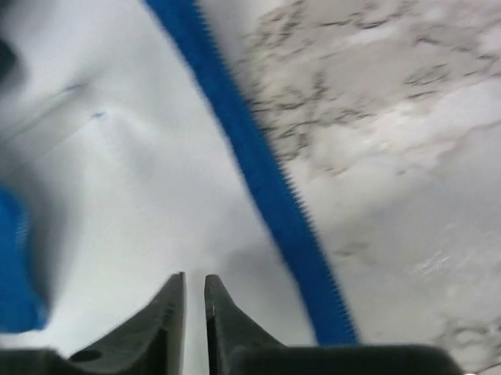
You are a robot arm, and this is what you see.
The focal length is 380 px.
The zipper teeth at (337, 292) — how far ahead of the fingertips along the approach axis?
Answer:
around 0.3 inches
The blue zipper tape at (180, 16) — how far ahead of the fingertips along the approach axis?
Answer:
around 2.8 inches
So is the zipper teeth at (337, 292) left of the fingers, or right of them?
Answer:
right
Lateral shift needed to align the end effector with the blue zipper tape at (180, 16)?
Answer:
left by 0.2 inches
